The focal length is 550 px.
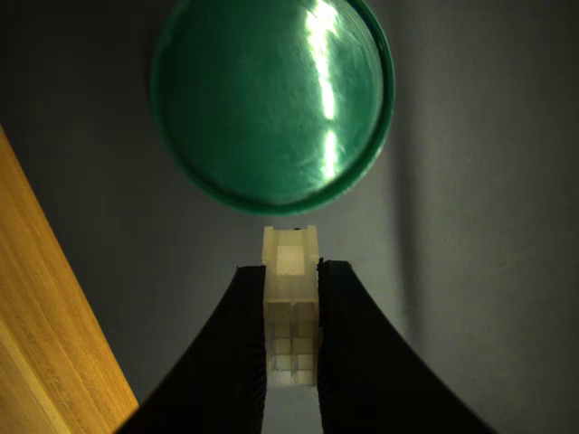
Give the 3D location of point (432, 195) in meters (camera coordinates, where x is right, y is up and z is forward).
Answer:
(0.067, 0.011, 0.260)

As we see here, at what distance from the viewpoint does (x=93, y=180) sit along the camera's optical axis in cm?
24.8

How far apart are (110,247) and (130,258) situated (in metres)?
0.01

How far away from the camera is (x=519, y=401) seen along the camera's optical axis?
317 millimetres

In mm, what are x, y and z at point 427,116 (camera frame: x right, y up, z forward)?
(60, 45, 242)

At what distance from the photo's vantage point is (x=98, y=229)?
0.840 feet

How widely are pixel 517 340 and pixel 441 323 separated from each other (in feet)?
0.15

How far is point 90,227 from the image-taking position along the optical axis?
0.26 m

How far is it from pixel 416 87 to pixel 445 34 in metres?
0.02

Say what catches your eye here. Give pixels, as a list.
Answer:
- small white blocky terminal [290,298]
- green lid [272,99]

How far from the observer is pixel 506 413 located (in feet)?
1.05

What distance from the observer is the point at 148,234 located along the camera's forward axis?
259mm

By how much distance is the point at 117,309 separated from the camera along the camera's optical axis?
27.4 centimetres

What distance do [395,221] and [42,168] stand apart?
162mm

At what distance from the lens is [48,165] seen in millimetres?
244
